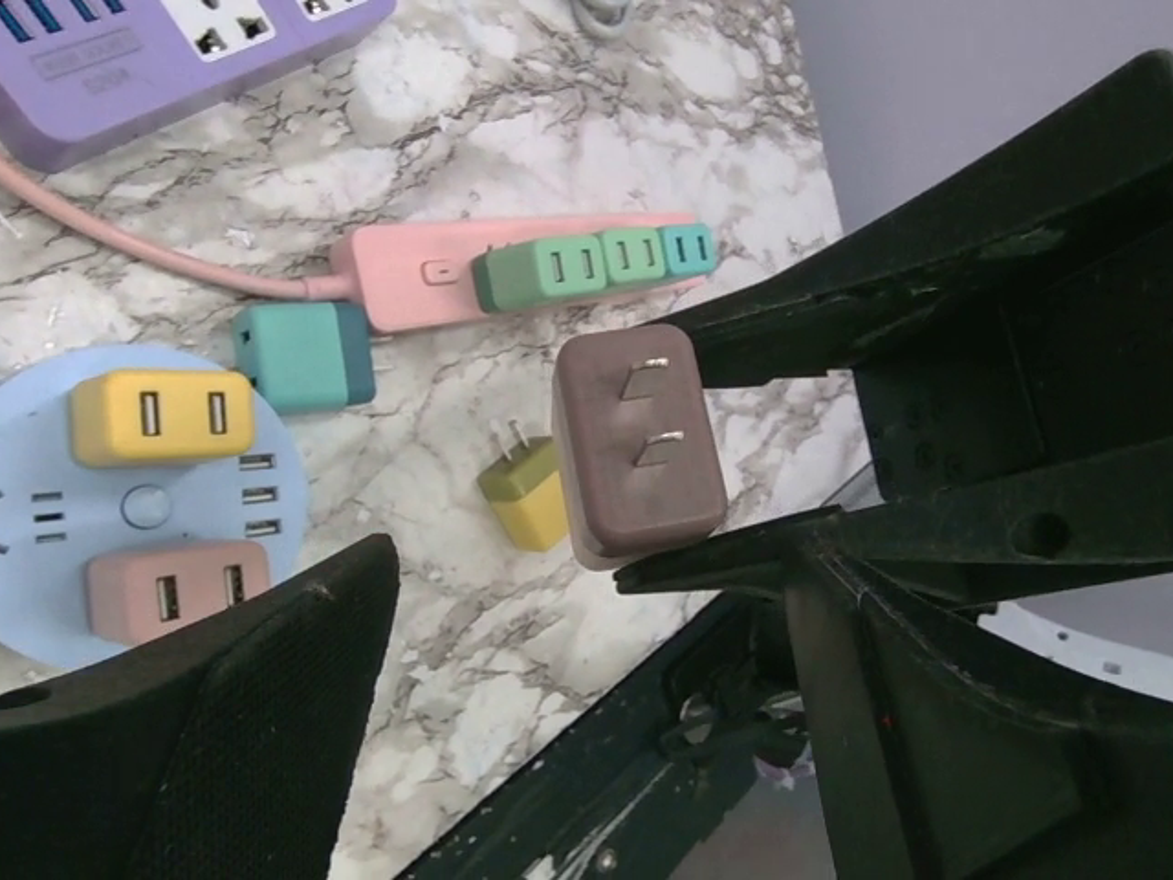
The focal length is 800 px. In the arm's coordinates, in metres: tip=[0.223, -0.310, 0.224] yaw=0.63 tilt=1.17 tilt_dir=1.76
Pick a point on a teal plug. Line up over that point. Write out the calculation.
Teal plug: pixel (299, 340)
Spot straight below the gripper: (589, 548)
Offset right in the picture ≈ 0.024 m (measured in the arm's xy plane; from this camera angle, the point appears left of the landing spot)
Offset up in the picture ≈ 0.077 m
Picture right, in the arm's axes = (cos(yaw), sin(yaw)) = (cos(0.63), sin(0.63)) = (0.808, 0.589)
Picture up, in the arm's axes = (-sin(yaw), cos(yaw)) = (-0.589, 0.808)
Move = offset right · picture right + offset up · picture up = 0.024 · (0.808, 0.589) + 0.077 · (-0.589, 0.808) = (-0.026, 0.076) m
New position = tip + move = (0.223, -0.310) + (-0.026, 0.076) = (0.197, -0.234) m
Distance to move = √((-0.026)² + 0.076²) = 0.080 m
Lined up before moving (within 0.02 m)? 0.080 ≥ 0.02, so no
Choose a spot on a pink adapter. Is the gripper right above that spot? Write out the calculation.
Pink adapter: pixel (402, 261)
Spot straight below the gripper: (589, 548)
Offset right in the picture ≈ 0.065 m (measured in the arm's xy plane; from this camera angle, the point appears left of the landing spot)
Offset up in the picture ≈ 0.117 m
Picture right, in the arm's axes = (cos(yaw), sin(yaw)) = (cos(0.63), sin(0.63)) = (0.808, 0.589)
Picture up, in the arm's axes = (-sin(yaw), cos(yaw)) = (-0.589, 0.808)
Move = offset right · picture right + offset up · picture up = 0.065 · (0.808, 0.589) + 0.117 · (-0.589, 0.808) = (-0.016, 0.133) m
New position = tip + move = (0.223, -0.310) + (-0.016, 0.133) = (0.207, -0.177) m
Distance to move = √((-0.016)² + 0.133²) = 0.134 m
Lined up (within 0.02 m)? 0.134 ≥ 0.02, so no
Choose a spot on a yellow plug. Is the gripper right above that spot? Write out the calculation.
Yellow plug: pixel (154, 417)
Spot straight below the gripper: (589, 548)
Offset right in the picture ≈ -0.036 m
Offset up in the picture ≈ 0.035 m
Picture right, in the arm's axes = (cos(yaw), sin(yaw)) = (cos(0.63), sin(0.63)) = (0.808, 0.589)
Picture up, in the arm's axes = (-sin(yaw), cos(yaw)) = (-0.589, 0.808)
Move = offset right · picture right + offset up · picture up = -0.036 · (0.808, 0.589) + 0.035 · (-0.589, 0.808) = (-0.050, 0.007) m
New position = tip + move = (0.223, -0.310) + (-0.050, 0.007) = (0.173, -0.303) m
Distance to move = √((-0.050)² + 0.007²) = 0.050 m
Lined up (within 0.02 m)? 0.050 ≥ 0.02, so no
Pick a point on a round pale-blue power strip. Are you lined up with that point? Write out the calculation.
Round pale-blue power strip: pixel (24, 512)
Spot straight below the gripper: (589, 548)
Offset right in the picture ≈ -0.057 m
Offset up in the picture ≈ 0.010 m
Picture right, in the arm's axes = (cos(yaw), sin(yaw)) = (cos(0.63), sin(0.63)) = (0.808, 0.589)
Picture up, in the arm's axes = (-sin(yaw), cos(yaw)) = (-0.589, 0.808)
Move = offset right · picture right + offset up · picture up = -0.057 · (0.808, 0.589) + 0.010 · (-0.589, 0.808) = (-0.052, -0.025) m
New position = tip + move = (0.223, -0.310) + (-0.052, -0.025) = (0.171, -0.335) m
Distance to move = √((-0.052)² + (-0.025)²) = 0.058 m
Lined up (within 0.02 m)? 0.058 ≥ 0.02, so no
